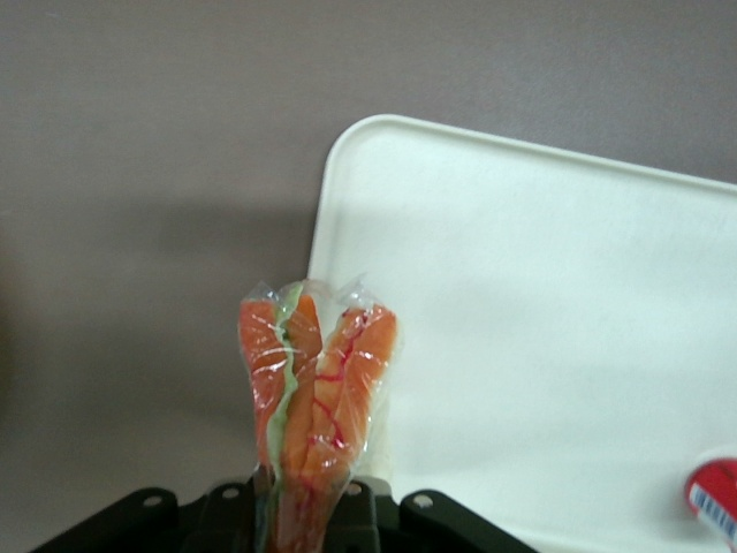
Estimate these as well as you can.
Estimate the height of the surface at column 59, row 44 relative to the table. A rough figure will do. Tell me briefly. Its height is 0 millimeters.
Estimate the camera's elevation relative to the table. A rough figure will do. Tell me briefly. It's 276 millimeters up.
